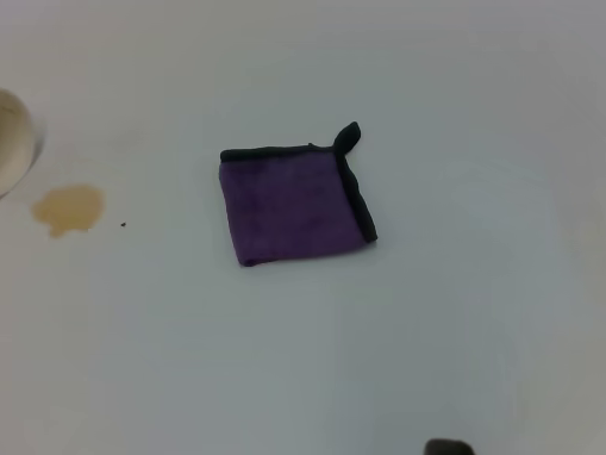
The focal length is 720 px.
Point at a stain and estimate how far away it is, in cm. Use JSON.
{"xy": [74, 207], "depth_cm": 59.5}
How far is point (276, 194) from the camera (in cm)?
59.8
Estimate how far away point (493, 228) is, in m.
0.587
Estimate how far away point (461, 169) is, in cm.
61.9
